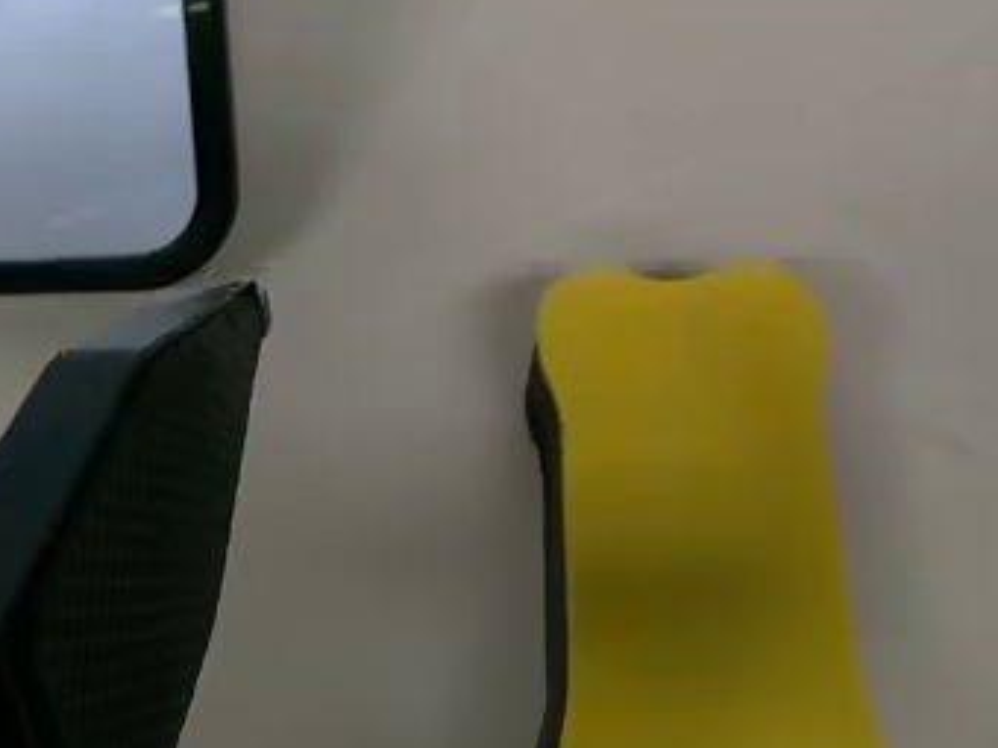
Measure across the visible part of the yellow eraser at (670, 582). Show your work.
Actual span ≈ 3.7 cm
Edge pixels: (546, 586), (845, 577)
Span in pixels = √((845 − 546)² + (586 − 577)²) = 299 px
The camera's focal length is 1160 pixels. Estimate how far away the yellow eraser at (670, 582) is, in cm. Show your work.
Depth = focal length × actual span ÷ span in pixels = 1160 × 3.7 ÷ 299 = 14.4 cm
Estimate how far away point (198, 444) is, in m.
0.085
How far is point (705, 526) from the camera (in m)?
0.144
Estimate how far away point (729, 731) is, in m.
0.135
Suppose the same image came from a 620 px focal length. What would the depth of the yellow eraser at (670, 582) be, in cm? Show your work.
Depth = focal length × actual span ÷ span in pixels = 620 × 3.7 ÷ 299 = 7.7 cm
